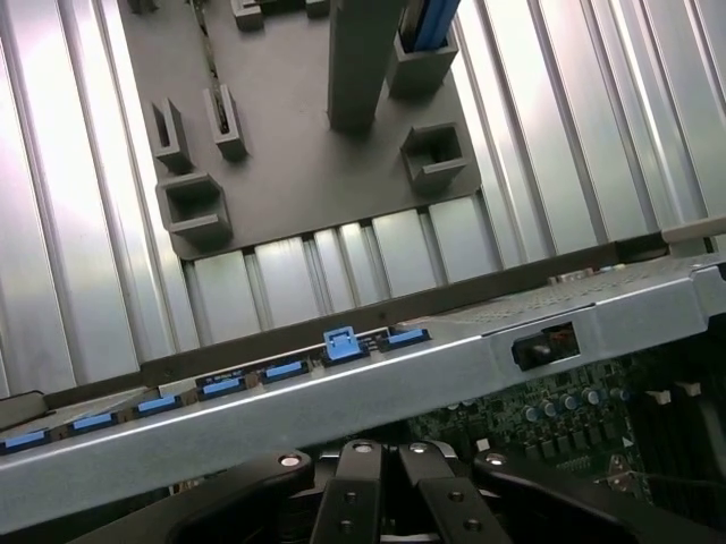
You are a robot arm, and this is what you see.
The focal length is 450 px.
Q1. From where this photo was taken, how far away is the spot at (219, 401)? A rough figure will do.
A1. 13 centimetres.

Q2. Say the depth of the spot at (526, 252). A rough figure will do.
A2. 31 centimetres.

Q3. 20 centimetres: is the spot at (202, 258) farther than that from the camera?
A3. Yes.

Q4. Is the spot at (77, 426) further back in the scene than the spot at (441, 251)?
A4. No.

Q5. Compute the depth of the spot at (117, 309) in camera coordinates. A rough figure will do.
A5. 29 centimetres.

